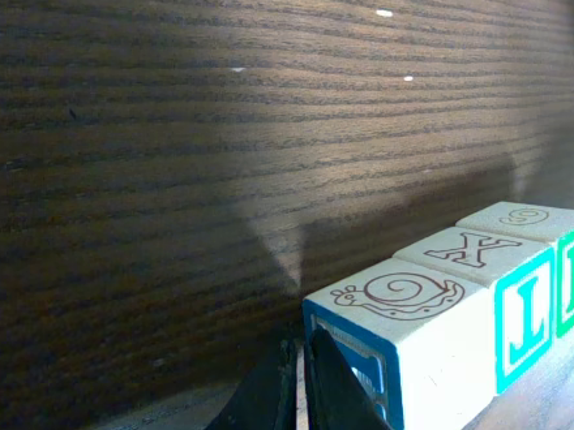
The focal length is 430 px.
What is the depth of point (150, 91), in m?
0.074
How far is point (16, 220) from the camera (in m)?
0.064
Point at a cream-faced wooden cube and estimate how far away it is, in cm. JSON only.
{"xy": [405, 315], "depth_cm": 8.3}
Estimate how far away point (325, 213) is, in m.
0.101
